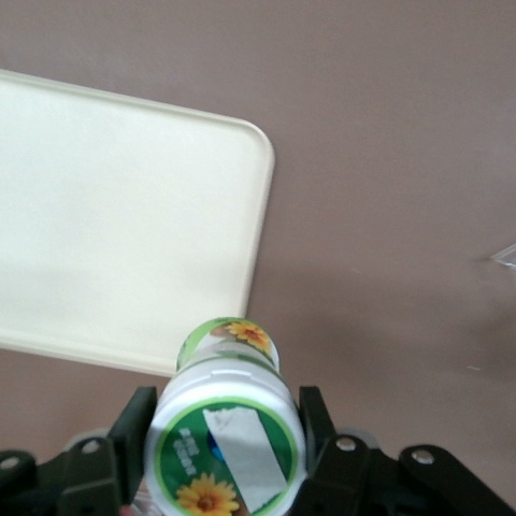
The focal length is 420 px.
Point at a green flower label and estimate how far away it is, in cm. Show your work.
Position in the image: (225, 456)
Endpoints: (156, 456), (297, 456)
Size in the image = 297 − 156 = 141 px
Physical size ≈ 4.4 cm
Depth = focal length × physical size ÷ size in the image = 420 × 4.4 ÷ 141 = 13.1 cm
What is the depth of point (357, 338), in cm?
44.4
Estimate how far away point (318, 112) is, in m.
0.396
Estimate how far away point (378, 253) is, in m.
0.426
